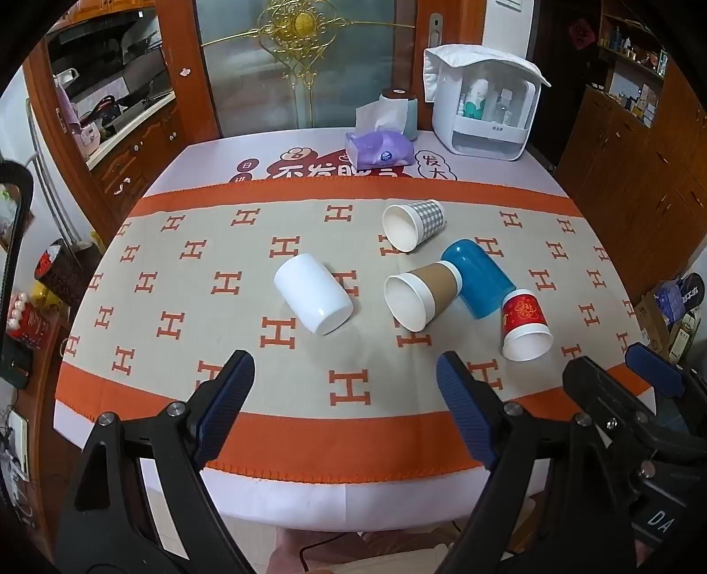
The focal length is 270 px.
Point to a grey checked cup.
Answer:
(413, 224)

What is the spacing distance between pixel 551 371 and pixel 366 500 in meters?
0.288

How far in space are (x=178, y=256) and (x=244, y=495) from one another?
39.5 cm

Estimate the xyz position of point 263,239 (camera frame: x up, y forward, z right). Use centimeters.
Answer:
(6.4, 43.3, -13.9)

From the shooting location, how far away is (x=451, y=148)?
0.610 meters

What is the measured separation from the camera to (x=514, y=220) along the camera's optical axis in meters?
0.456

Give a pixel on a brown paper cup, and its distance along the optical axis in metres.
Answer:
(420, 295), 0.288 metres

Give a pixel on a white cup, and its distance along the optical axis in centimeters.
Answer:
(313,293), 30.2 centimeters

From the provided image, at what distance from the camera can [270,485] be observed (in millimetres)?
221

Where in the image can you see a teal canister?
[412, 116]

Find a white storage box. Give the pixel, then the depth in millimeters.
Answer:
(484, 111), 523 millimeters

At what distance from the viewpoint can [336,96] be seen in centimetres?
69.5

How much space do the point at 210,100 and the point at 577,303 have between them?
41.63 inches

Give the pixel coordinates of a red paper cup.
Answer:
(525, 326)

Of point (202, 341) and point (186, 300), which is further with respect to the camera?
point (186, 300)

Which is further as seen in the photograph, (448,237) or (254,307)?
(448,237)

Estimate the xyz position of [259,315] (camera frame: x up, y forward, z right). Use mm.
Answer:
(-50, 348, -117)

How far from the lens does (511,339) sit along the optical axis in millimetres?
269

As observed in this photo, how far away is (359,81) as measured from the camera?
654mm

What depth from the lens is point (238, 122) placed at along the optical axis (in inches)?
28.71

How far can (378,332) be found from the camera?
0.331 meters

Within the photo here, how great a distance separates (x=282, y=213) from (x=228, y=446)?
385mm
